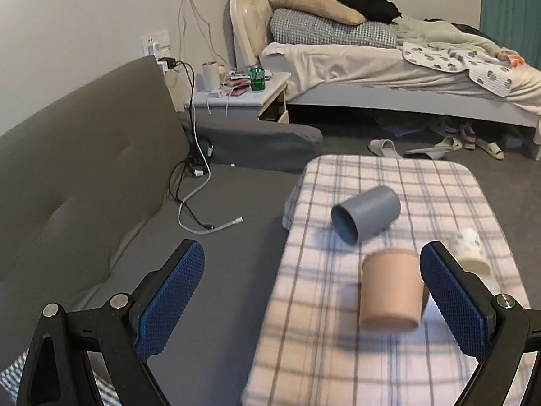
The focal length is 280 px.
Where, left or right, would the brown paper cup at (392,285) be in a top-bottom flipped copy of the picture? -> right
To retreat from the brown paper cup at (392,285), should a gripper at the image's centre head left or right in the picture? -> left
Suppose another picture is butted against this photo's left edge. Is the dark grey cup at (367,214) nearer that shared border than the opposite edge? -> no
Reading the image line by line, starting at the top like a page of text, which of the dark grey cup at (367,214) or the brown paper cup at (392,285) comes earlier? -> the dark grey cup
